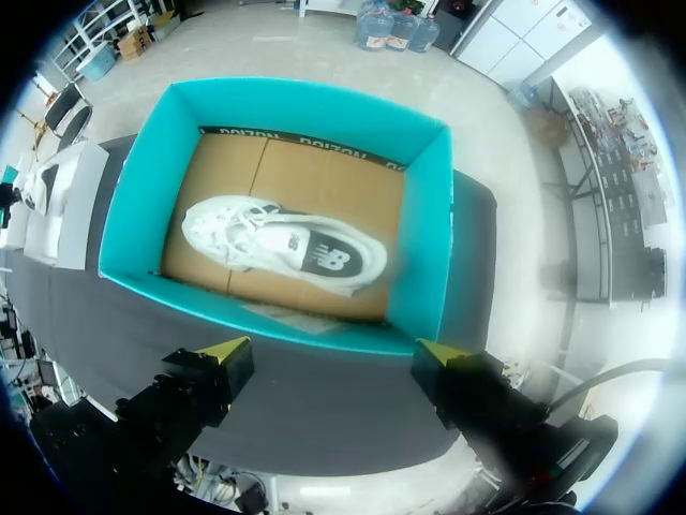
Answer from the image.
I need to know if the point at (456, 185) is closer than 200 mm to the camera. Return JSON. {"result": false}
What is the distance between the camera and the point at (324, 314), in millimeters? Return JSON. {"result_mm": 343}
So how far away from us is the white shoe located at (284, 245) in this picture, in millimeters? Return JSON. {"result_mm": 254}
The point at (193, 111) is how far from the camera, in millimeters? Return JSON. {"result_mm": 258}
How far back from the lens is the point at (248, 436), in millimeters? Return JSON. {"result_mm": 308}
